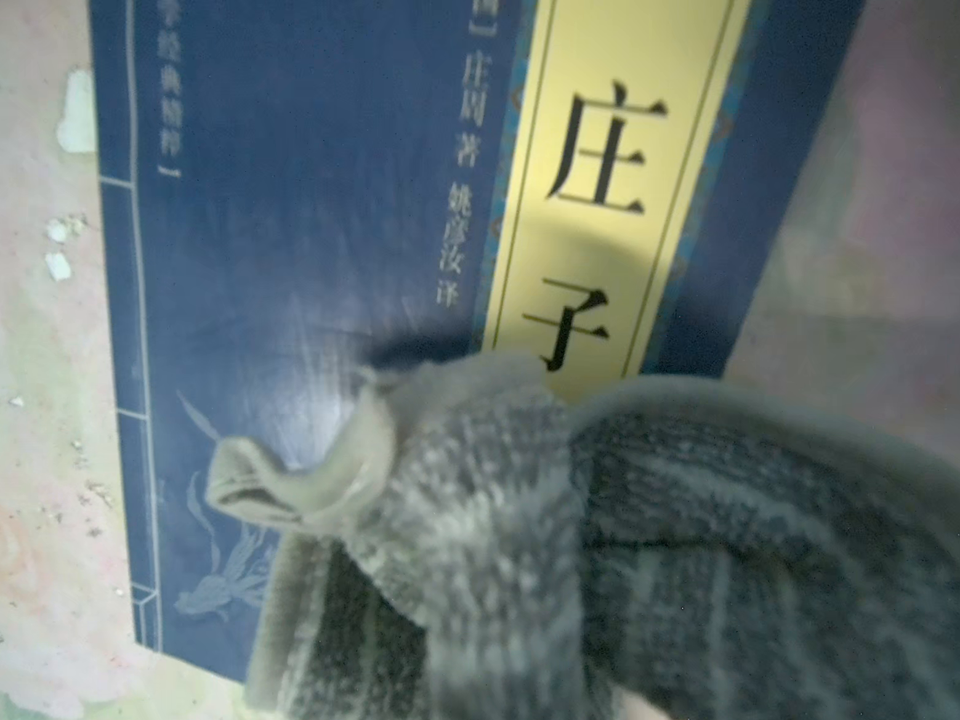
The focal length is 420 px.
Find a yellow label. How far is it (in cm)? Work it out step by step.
Position in the image: (629, 65)
Endpoints: (514, 155), (687, 207)
Size in pixels = sqrt((687 - 514)**2 + (207 - 155)**2) = 181 px
Physical size ~ 3.1 cm
Depth = focal length * physical size / size in pixels = 420 * 3.1 / 181 = 7.2 cm
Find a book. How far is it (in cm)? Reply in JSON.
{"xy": [395, 183], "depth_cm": 7.9}
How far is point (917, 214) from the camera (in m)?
0.073
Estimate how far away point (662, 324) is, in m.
0.077
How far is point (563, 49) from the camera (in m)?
0.068
